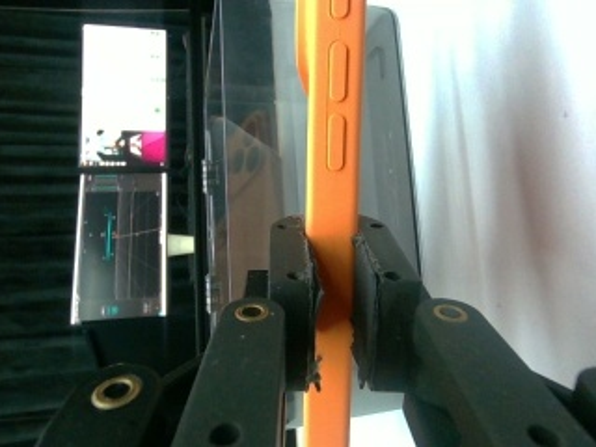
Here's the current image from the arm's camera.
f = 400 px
The point at (576, 330) farther than the point at (384, 261) by, in centimeters?
4.4 cm
Tell me the distance between the camera and the point at (2, 172). Use centimeters.
179.5 cm
Work out whether the point at (138, 287) or the orange case near (328, 140) is the more distant one.
The point at (138, 287)
how far away is the box near (250, 168) from the camera in this shot
Use centimeters.
18.7 cm
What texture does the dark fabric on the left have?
Vertical-looking folds or ridges
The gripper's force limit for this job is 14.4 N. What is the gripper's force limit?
The gripper's force limit is 14.4 N.
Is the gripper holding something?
Yes, the gripper is holding an object between its jaws.
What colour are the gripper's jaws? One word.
Black
